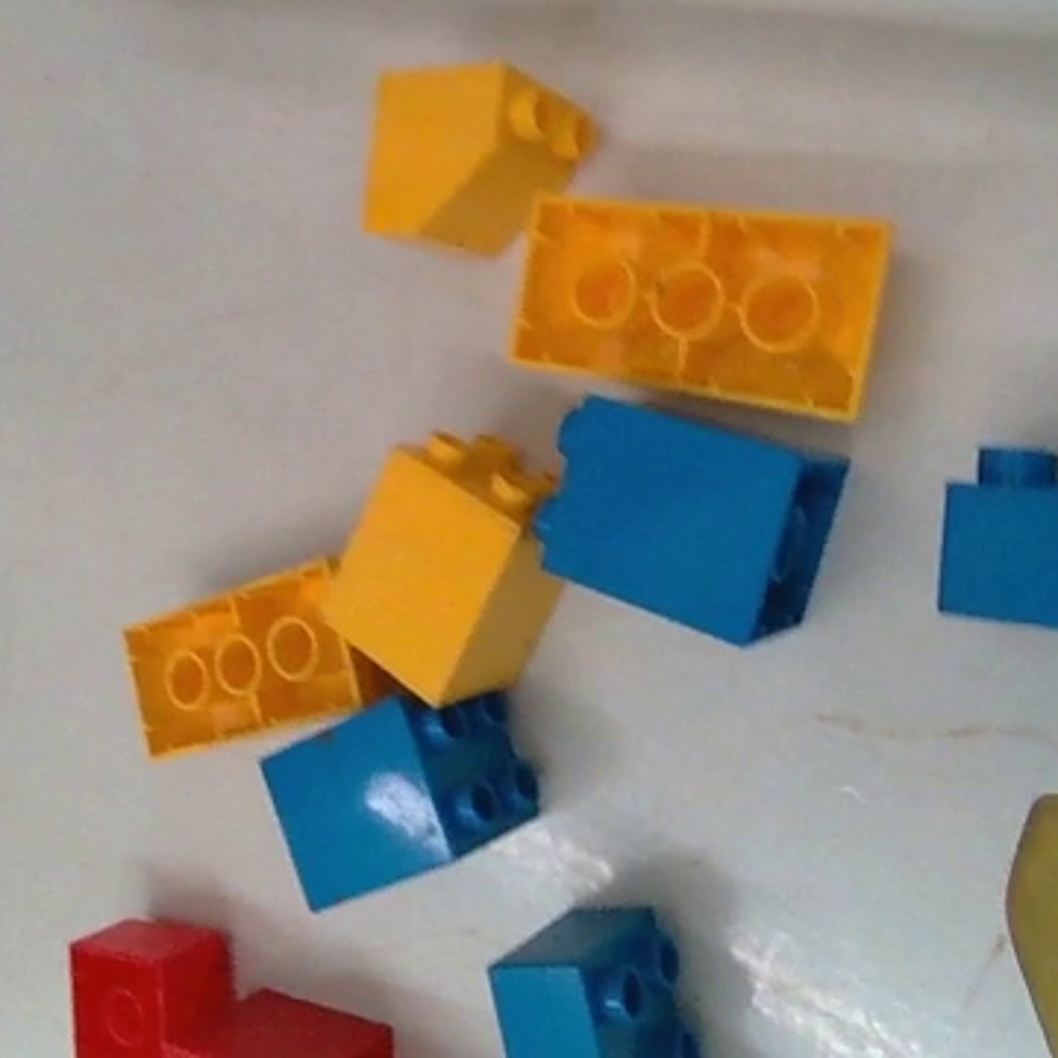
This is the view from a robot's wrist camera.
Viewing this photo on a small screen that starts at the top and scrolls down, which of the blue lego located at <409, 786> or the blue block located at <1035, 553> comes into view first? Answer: The blue block.
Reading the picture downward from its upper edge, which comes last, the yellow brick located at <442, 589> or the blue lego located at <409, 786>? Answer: The blue lego.
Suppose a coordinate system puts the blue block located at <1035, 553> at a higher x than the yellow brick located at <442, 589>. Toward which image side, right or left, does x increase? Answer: Right.
